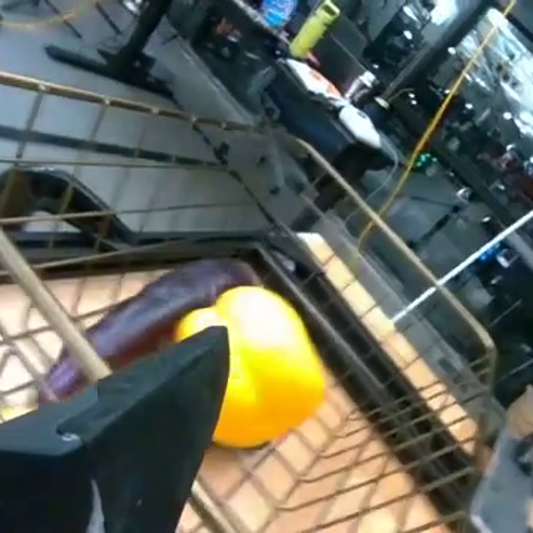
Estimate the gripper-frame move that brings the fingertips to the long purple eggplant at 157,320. 10.5 centimetres to the left / 5.3 centimetres down / 12.9 centimetres forward
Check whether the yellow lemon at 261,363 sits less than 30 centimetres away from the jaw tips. yes
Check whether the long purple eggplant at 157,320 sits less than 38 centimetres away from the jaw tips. yes
